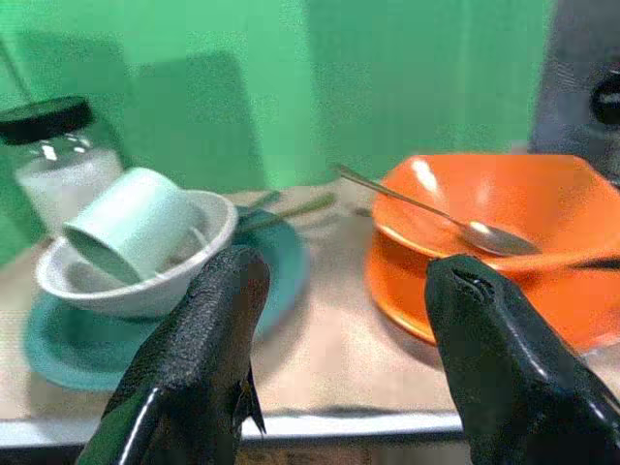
- Where along the depth axis is the teal plate at pixel (59, 339), counting from the camera? Use cm. A rough figure will do. Don't use digits.
- thirty centimetres
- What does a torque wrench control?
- How tightly a bolt is turned
- Which object, the pale green cup at pixel (127, 223) or the white bowl at pixel (145, 285), has more distance to the camera?
- the pale green cup
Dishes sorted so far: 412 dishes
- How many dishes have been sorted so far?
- 412 dishes
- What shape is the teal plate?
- The teal plate is round.
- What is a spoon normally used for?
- A spoon is normally used for eating, stirring or serving food.
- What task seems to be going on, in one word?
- Tidying
- Would you say the spot at pixel (139, 293) or the spot at pixel (237, 29) is farther from the camera?
- the spot at pixel (237, 29)
